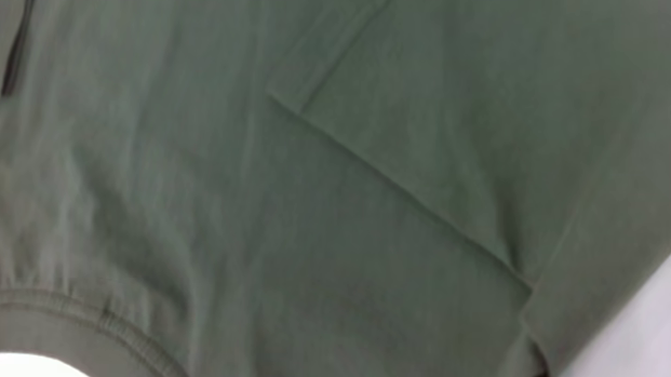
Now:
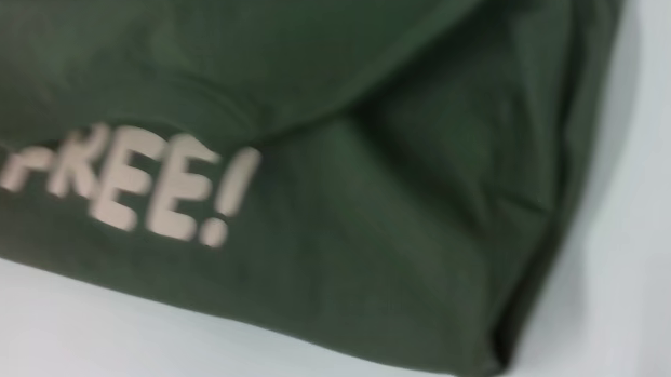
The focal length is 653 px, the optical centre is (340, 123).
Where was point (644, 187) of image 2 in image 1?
out of view
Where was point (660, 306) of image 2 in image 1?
out of view
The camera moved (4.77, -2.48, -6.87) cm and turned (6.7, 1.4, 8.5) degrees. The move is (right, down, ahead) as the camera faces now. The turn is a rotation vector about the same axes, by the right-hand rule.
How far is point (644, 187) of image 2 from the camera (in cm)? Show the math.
Match in image 1: out of view, so can't triangulate
Estimated depth: about 25.4 cm
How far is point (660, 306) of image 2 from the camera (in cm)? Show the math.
Match in image 1: out of view, so can't triangulate
Estimated depth: about 24.0 cm
